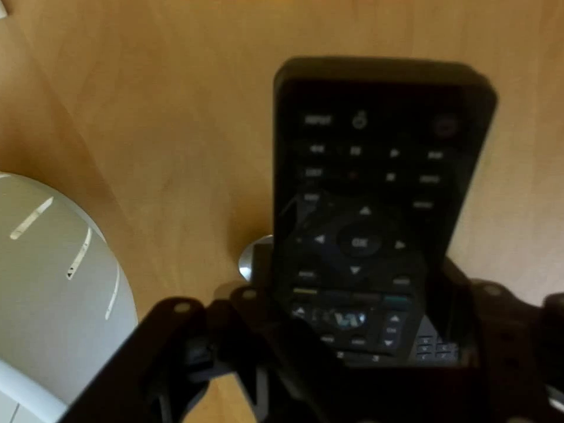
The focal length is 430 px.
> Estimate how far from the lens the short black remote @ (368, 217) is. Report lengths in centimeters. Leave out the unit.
12.7
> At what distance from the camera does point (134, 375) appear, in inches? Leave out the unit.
3.5
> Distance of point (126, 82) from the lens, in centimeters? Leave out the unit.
23.5
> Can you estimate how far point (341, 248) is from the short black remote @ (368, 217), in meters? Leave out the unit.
0.014
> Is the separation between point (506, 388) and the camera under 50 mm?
no
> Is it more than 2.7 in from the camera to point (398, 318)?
yes
